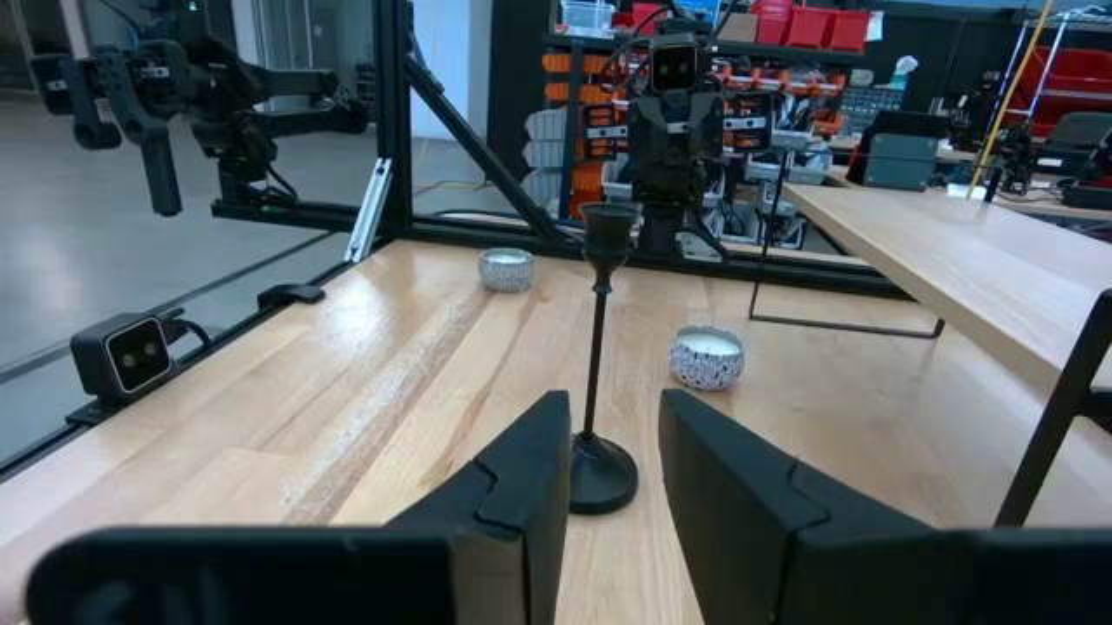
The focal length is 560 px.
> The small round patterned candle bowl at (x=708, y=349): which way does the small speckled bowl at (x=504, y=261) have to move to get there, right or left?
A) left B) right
B
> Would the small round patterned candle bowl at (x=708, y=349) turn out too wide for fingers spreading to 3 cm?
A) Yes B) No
A
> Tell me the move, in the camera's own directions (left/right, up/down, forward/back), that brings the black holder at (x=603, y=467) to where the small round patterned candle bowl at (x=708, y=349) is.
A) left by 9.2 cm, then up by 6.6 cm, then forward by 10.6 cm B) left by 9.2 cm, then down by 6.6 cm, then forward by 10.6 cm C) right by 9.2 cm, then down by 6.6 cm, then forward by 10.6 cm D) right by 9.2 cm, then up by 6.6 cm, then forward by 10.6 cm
D
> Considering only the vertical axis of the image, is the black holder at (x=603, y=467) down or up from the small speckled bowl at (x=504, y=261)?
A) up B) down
B
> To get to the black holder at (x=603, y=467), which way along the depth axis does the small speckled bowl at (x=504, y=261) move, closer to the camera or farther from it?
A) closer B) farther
A
